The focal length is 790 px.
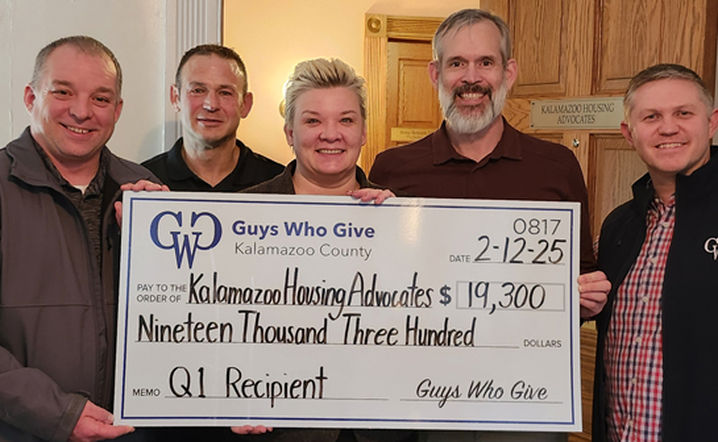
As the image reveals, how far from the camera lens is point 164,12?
2.66 m

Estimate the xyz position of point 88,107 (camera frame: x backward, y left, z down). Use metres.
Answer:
(-1.65, 0.56, -0.24)

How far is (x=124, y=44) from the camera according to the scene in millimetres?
2655

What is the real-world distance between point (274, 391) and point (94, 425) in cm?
36

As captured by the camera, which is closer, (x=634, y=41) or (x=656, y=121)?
(x=656, y=121)

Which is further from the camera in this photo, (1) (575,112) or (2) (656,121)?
(1) (575,112)

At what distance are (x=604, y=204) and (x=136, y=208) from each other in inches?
61.0

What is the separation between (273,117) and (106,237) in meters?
3.85

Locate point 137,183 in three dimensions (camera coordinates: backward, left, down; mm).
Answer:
(-1675, 471, -79)

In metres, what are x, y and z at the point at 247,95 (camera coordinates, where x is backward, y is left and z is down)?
(-2.39, 0.34, -0.38)

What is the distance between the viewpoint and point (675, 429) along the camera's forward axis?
5.19 feet

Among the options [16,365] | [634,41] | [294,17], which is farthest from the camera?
[294,17]

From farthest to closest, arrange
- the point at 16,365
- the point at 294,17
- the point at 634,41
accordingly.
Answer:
the point at 294,17 > the point at 634,41 > the point at 16,365

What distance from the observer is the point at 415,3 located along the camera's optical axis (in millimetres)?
5587

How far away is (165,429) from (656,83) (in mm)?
1478

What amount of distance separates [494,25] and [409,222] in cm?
54

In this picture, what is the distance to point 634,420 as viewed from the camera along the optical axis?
1639 millimetres

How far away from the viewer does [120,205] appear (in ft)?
5.45

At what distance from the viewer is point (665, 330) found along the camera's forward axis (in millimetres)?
1608

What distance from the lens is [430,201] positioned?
1.66 meters

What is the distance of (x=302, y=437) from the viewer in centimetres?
159

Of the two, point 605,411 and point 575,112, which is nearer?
point 605,411

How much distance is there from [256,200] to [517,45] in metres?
1.45
